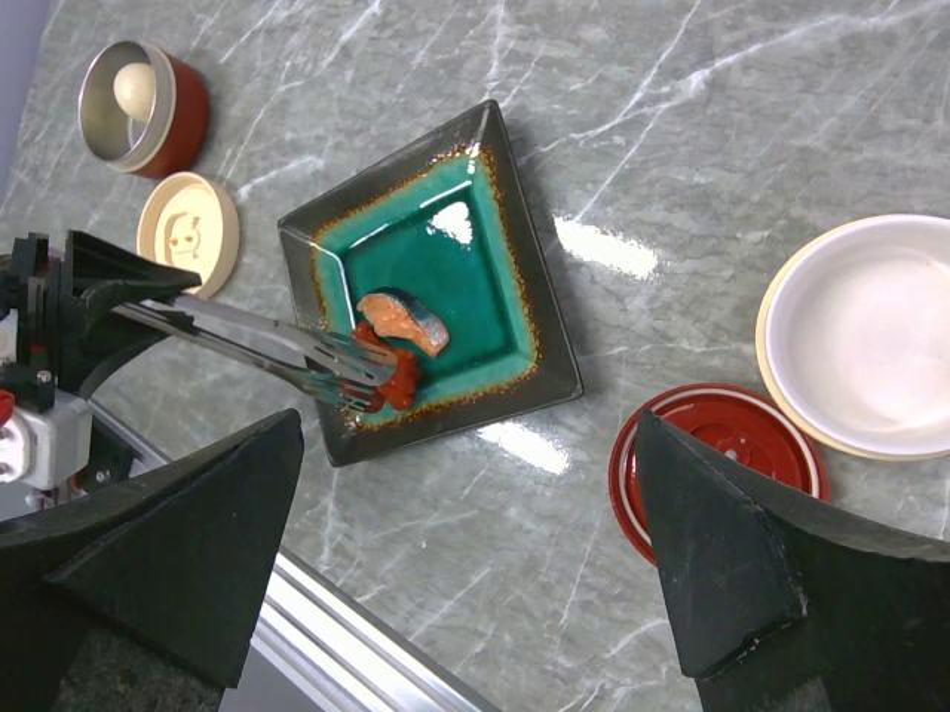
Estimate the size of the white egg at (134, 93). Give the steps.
Actual size ≈ 4.8 cm
Opposite edges: (134, 63), (134, 119)
Size in the image = 119 − 63 = 56 px
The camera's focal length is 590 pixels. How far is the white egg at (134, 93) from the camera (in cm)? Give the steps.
Distance = focal length × actual size / size in the image = 590 × 4.8 / 56 = 50.6 cm
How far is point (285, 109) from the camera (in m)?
0.50
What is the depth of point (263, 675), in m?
0.49
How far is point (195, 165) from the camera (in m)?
0.55
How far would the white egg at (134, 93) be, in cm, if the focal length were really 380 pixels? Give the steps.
Distance = focal length × actual size / size in the image = 380 × 4.8 / 56 = 32.6 cm
